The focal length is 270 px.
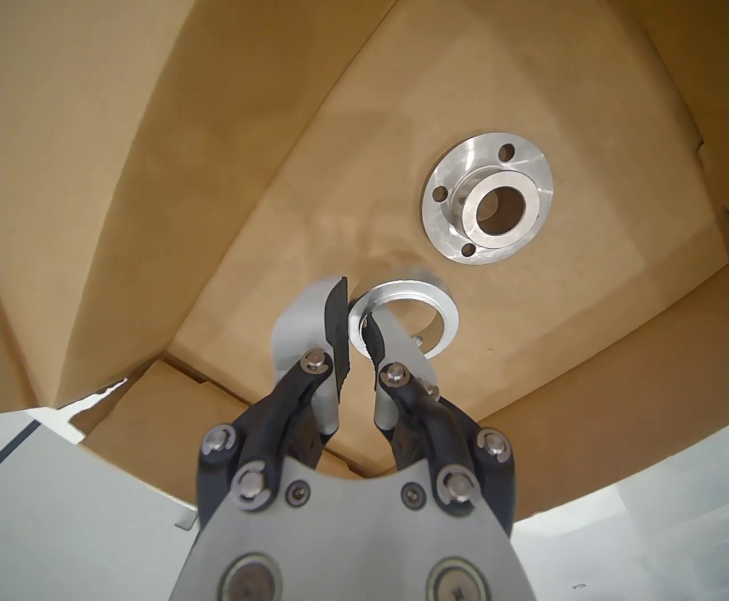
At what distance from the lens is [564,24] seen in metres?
0.090

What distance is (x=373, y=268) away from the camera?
0.145 meters

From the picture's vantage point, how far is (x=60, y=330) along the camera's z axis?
0.352 ft

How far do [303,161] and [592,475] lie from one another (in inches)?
8.20

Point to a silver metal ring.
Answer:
(404, 319)

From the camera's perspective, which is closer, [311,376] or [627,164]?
[311,376]

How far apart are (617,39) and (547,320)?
127 mm

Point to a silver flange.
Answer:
(487, 198)

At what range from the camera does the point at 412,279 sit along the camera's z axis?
11.3cm

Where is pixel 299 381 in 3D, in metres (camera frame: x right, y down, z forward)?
(-0.016, 0.022, 0.079)

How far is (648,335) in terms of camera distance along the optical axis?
141 millimetres

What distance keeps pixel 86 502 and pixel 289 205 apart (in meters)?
0.640

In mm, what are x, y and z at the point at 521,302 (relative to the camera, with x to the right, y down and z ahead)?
(90, -1, 146)

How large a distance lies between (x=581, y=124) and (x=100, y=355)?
246 millimetres

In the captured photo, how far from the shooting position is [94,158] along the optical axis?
7.4 cm

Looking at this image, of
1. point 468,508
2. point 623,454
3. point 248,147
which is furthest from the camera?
point 623,454

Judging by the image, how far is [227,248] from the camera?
14.6 cm

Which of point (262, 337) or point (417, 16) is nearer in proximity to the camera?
point (417, 16)

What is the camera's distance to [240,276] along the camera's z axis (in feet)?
0.509
